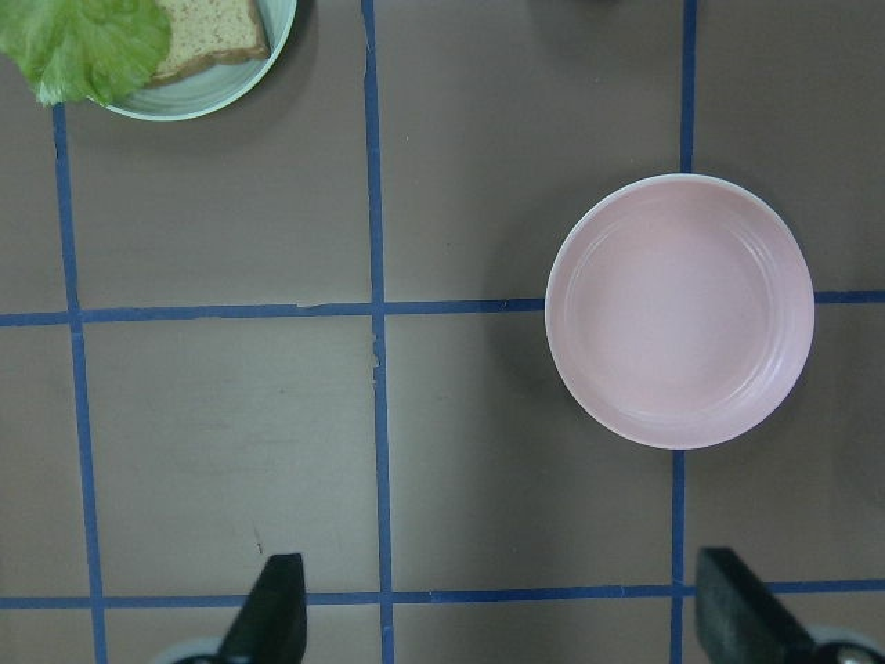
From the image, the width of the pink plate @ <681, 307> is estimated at 19.9 cm.
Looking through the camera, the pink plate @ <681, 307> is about 50.7 cm away.
